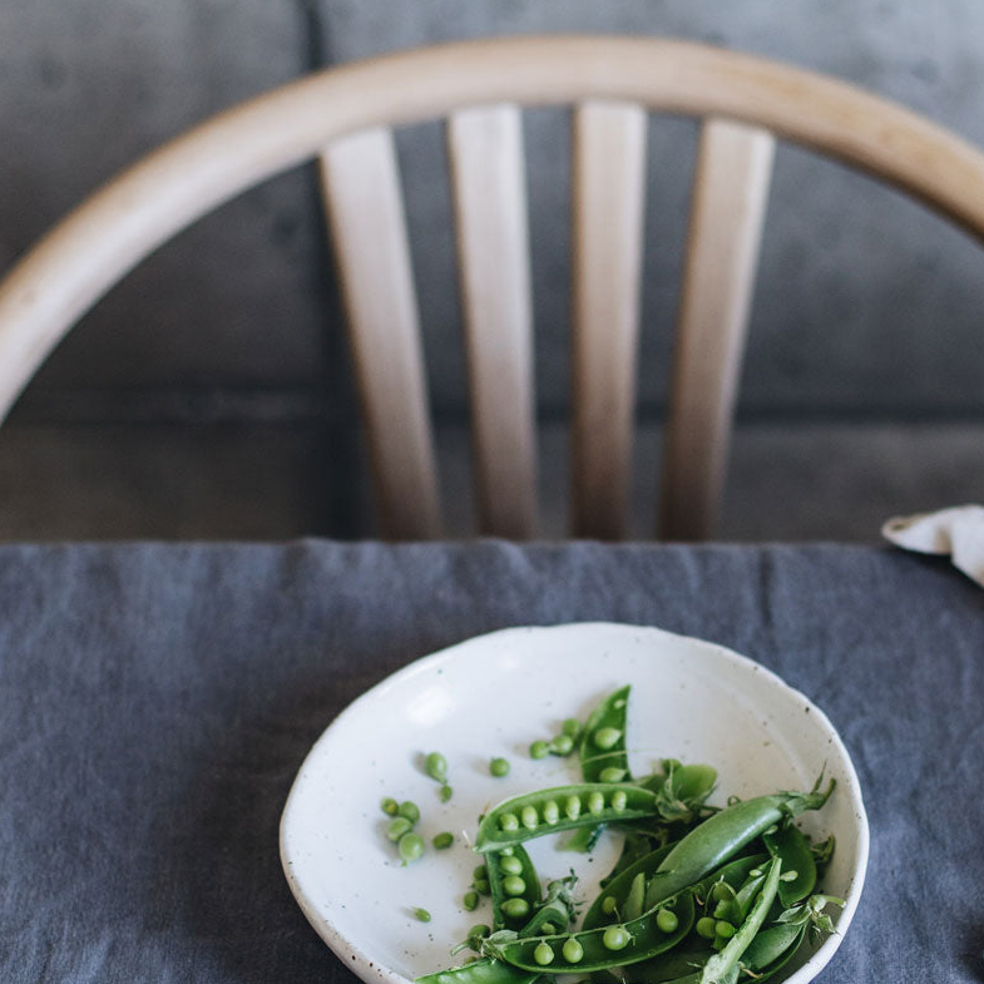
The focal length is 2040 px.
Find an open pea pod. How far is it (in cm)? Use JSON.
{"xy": [603, 942], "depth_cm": 68.2}
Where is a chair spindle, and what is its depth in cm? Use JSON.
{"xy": [495, 311], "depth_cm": 100.2}
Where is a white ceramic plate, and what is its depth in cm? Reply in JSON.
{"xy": [508, 720], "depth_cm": 77.6}
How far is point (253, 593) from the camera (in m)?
0.840
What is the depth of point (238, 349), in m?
1.298
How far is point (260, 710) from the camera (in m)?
0.795
